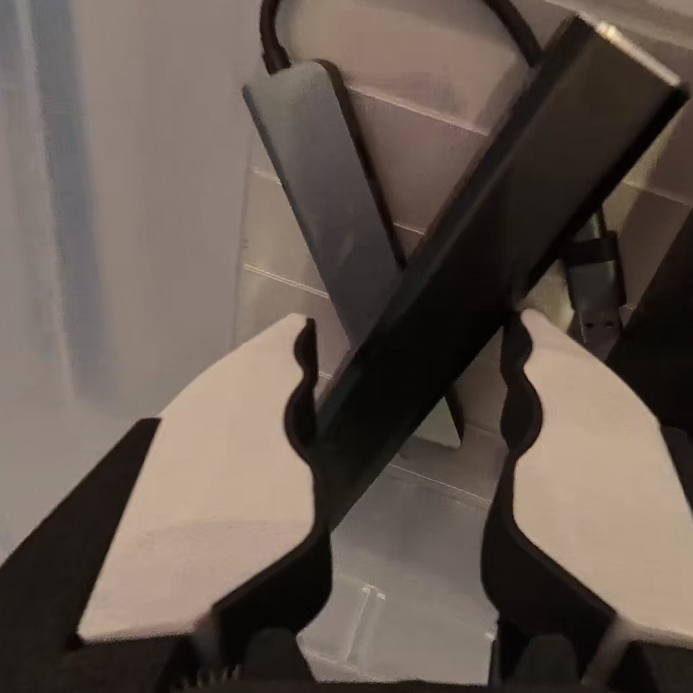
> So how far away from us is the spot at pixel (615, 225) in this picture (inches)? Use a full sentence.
The spot at pixel (615, 225) lies at roughly 5.9 in from the camera.
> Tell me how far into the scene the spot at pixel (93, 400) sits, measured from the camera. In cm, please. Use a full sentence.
Seen from the camera, the spot at pixel (93, 400) lies at a depth of 26.9 cm.
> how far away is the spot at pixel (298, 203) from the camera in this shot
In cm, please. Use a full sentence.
The spot at pixel (298, 203) sits 16.8 cm from the camera.
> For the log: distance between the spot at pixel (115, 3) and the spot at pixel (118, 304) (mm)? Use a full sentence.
A straight line from the spot at pixel (115, 3) to the spot at pixel (118, 304) would be 107 mm long.
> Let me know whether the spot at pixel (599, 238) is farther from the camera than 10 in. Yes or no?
No
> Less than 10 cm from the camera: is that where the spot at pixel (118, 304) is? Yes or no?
No
